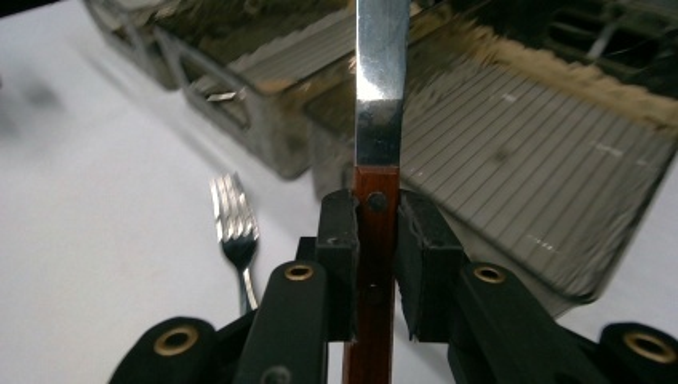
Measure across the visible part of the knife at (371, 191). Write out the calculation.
Real span ≈ 1.1 cm
Opposite edges: (353, 191), (396, 192)
Span in the image = sqrt((396 - 353)^2 + (192 - 191)^2) = 43 px
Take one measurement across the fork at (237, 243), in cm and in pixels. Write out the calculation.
Real span ≈ 2.3 cm
Opposite edges: (223, 248), (258, 237)
Span in the image = sqrt((258 - 223)^2 + (248 - 237)^2) = 37 px
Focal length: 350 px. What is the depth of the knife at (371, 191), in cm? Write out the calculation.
Depth = focal length * real span / span in the image = 350 * 1.1 / 43 = 9.0 cm
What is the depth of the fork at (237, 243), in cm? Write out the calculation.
Depth = focal length * real span / span in the image = 350 * 2.3 / 37 = 21.8 cm
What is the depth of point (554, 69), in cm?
31.2
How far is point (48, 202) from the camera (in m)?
0.25
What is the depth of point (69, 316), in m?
0.20
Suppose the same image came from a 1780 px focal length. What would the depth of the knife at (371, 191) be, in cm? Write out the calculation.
Depth = focal length * real span / span in the image = 1780 * 1.1 / 43 = 45.5 cm
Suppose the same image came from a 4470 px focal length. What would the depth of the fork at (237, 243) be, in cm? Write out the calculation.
Depth = focal length * real span / span in the image = 4470 * 2.3 / 37 = 277.9 cm
